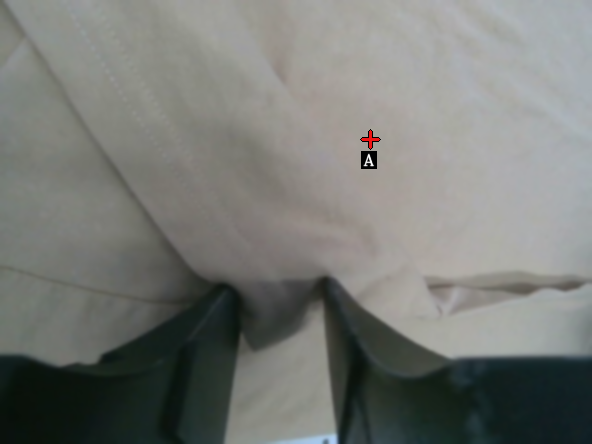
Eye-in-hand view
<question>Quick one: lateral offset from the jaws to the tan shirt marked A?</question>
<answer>0.040 m right</answer>
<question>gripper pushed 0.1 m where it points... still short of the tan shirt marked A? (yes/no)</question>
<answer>No</answer>
